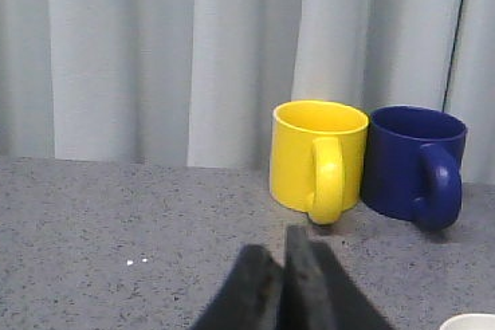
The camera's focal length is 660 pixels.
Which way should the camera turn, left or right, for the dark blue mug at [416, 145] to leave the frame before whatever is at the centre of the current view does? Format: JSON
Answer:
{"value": "left"}
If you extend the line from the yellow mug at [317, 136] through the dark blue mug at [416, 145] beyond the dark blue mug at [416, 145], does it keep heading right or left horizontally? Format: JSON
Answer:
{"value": "right"}
